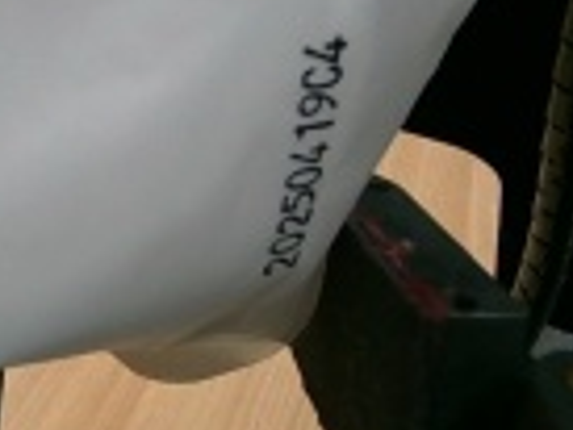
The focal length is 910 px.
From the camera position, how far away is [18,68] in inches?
2.41

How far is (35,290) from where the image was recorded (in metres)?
0.065

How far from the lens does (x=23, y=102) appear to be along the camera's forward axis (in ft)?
0.202

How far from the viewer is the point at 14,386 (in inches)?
9.66

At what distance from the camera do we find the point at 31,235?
0.064 m
